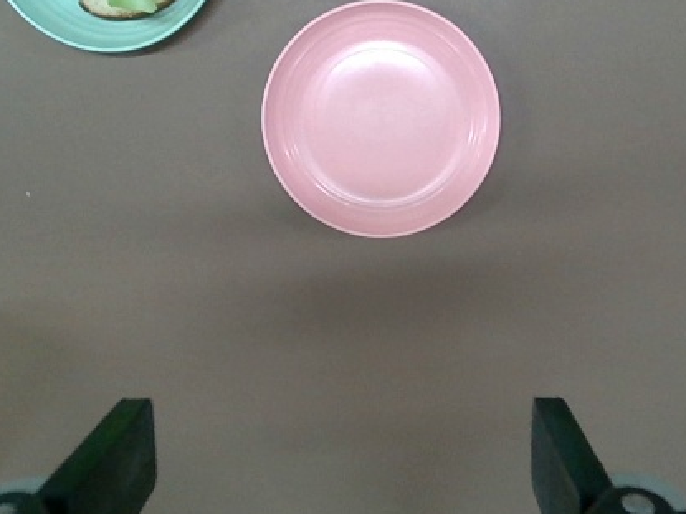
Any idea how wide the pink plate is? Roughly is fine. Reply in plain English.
Width-wise, the pink plate comes in at 0.20 m.
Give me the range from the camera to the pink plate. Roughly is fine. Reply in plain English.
The estimated depth of the pink plate from the camera is 0.55 m.
